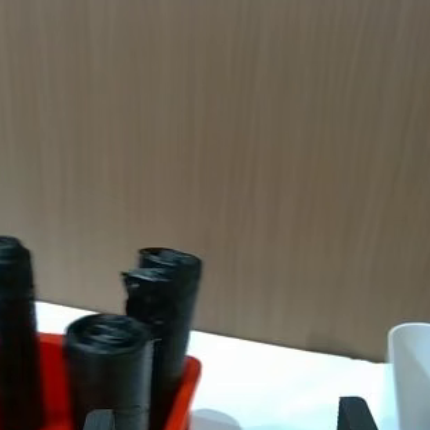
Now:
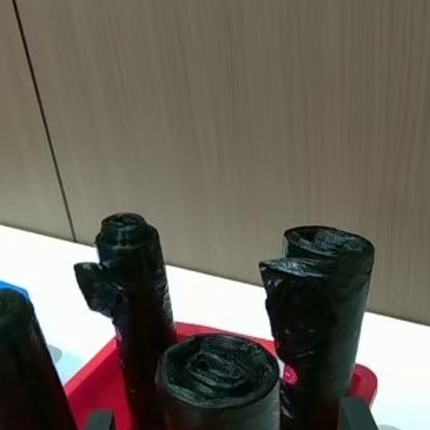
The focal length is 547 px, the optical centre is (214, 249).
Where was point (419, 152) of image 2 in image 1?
[226, 200]
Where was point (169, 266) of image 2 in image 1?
hidden
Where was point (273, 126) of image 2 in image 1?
[112, 174]
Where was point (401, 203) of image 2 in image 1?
[213, 239]
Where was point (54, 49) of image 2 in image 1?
out of view
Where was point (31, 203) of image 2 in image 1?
out of view
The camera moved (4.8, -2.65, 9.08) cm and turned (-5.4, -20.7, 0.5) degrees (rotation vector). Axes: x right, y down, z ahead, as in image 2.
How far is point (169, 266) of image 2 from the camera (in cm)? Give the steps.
Match in image 1: hidden, so can't triangulate
Depth ≈ 61.9 cm
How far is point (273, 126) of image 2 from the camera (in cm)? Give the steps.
Match in image 1: (112, 174)
Lens distortion: small
Corrected for the turn = (112, 174) rotated by (5.4, 20.7, -0.5) degrees = (311, 120)
Disparity in x = 311 - 273 = 38 px
Pixels from centre = 311 - 214 = 97 px
Depth = (focal length · move right - pixels from centre · move ahead) / disparity = (547 · 4.8 - 97 · 9.08) / 38 = (2625.6 - 880.76) / 38 = 1744.84 / 38 = 45.9 cm
